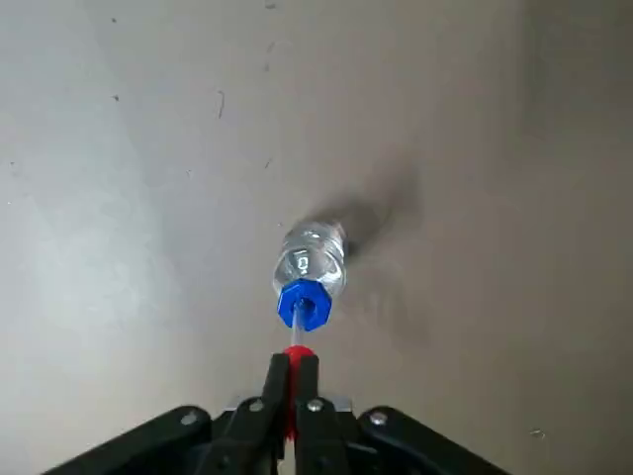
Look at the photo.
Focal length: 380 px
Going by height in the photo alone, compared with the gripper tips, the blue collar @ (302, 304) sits higher.
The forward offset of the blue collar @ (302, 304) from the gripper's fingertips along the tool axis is 0.09 m.
